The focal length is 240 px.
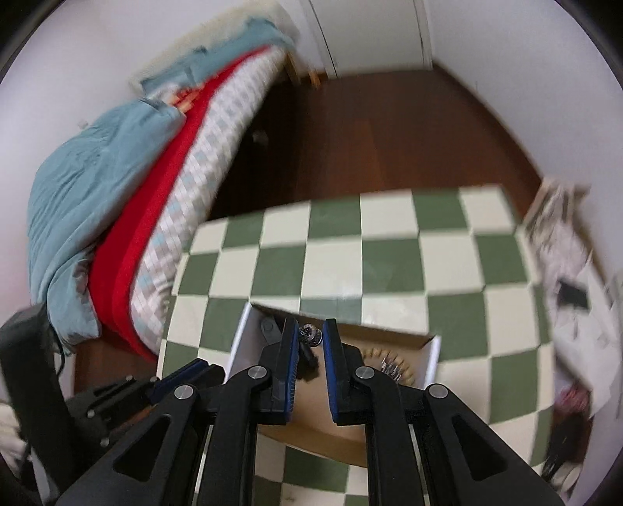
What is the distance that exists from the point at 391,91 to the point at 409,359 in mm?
1625

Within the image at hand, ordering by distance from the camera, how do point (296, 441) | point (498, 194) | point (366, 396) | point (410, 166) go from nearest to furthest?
point (366, 396)
point (296, 441)
point (498, 194)
point (410, 166)

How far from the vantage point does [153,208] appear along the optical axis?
1.457ft

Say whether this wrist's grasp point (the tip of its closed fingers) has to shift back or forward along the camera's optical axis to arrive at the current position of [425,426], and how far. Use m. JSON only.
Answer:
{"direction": "back", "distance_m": 0.076}

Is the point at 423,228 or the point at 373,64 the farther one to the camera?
the point at 373,64

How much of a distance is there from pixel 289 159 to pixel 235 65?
27.16 inches

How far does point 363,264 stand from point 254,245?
0.16 m

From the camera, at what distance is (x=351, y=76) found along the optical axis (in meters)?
1.46

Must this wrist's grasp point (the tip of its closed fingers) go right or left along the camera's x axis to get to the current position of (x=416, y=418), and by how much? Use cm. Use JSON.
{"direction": "right", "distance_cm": 3.2}

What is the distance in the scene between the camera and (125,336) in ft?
1.19

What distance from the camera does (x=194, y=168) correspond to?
520 millimetres

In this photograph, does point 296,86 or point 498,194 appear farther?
point 296,86

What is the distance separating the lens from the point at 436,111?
99.9 centimetres

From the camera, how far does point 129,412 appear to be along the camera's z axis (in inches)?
4.31

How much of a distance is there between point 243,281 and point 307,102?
1569mm

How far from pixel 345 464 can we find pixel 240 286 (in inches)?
10.47

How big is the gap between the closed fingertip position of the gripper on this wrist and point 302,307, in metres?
0.16

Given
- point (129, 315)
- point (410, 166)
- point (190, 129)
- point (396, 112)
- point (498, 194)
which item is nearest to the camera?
point (498, 194)

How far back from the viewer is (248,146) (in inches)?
51.25

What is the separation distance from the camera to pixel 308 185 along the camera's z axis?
0.98m

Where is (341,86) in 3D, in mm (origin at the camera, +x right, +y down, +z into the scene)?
(231, -1312, 1399)

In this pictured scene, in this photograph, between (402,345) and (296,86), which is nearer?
(402,345)

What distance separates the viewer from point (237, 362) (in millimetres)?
210

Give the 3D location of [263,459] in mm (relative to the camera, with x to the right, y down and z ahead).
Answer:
(-55, 229, 210)

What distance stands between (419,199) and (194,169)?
1.685 ft

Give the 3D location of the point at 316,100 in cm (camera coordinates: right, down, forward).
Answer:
(4.2, -112.0, 136.4)

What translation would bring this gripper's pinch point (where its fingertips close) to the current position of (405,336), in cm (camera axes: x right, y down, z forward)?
(7.8, 2.3, 5.3)
